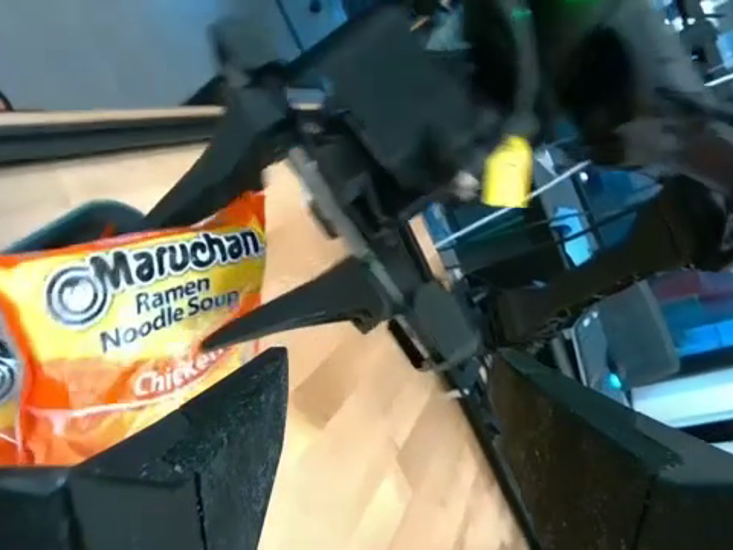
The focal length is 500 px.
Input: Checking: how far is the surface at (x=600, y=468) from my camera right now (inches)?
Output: 2.7 in
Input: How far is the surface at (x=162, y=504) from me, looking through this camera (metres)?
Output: 0.048 m
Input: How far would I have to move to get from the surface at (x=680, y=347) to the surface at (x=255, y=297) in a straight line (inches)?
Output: 153.8 in
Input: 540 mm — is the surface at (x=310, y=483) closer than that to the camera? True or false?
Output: true
